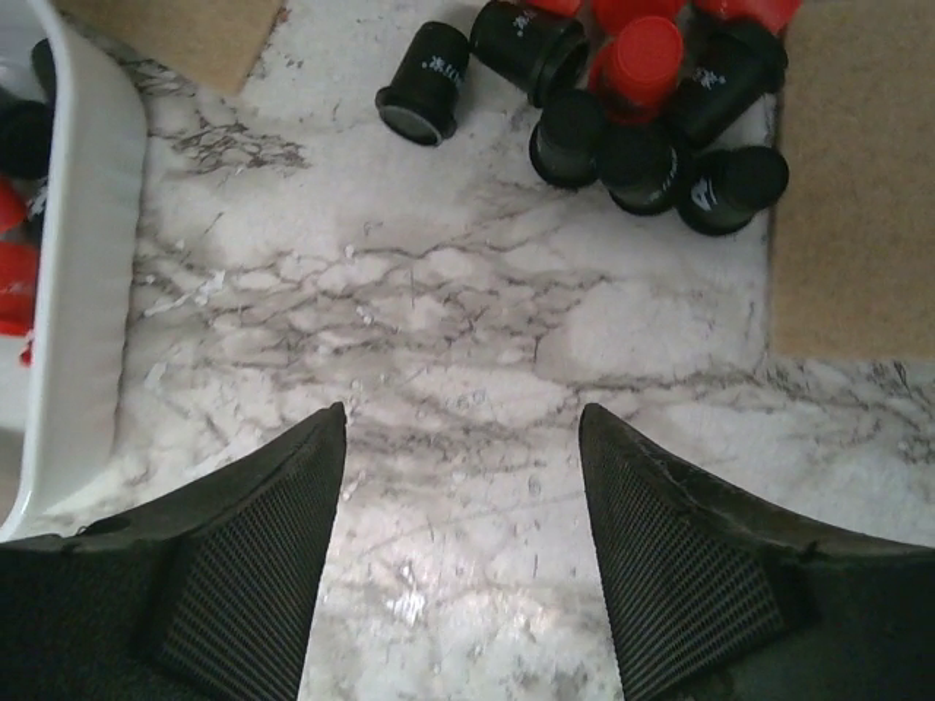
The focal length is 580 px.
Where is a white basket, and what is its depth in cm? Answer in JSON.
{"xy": [60, 402], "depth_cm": 23.8}
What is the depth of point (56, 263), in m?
0.220
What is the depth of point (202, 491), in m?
0.089
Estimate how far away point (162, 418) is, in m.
0.290
